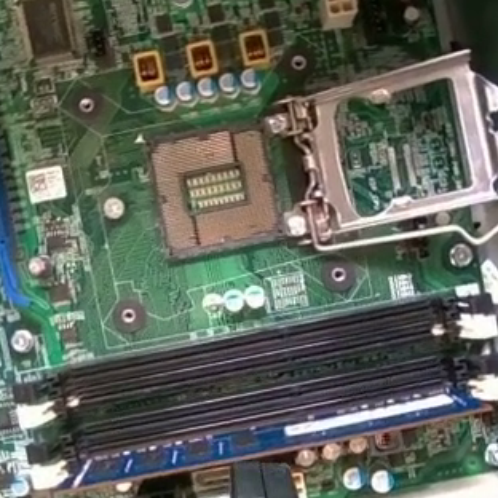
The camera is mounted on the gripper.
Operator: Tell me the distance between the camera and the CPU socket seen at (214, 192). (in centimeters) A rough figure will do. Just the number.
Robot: 22
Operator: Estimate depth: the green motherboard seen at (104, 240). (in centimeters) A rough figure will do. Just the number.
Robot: 22
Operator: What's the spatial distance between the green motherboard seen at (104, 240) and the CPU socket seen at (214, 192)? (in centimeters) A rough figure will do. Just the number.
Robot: 4
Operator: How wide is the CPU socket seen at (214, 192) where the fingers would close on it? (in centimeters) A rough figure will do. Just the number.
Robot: 4
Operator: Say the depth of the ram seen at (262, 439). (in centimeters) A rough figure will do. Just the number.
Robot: 20
